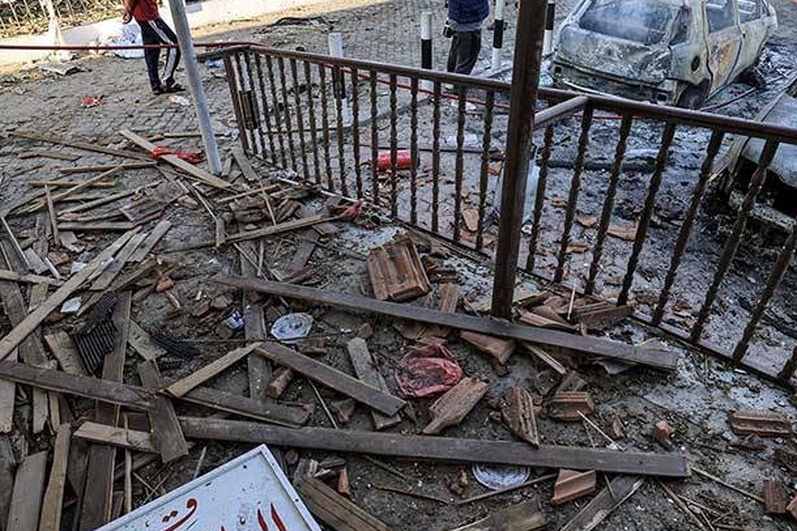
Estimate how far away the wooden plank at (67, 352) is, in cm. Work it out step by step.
Edges: (53, 331), (77, 375)
True span: about 32.4 cm
Span in the image = sqrt((77 - 53)^2 + (375 - 331)^2) = 50 px
Focal length: about 540 px
Distance = focal length * true span / span in the image = 540 * 32.4 / 50 = 349.9 cm
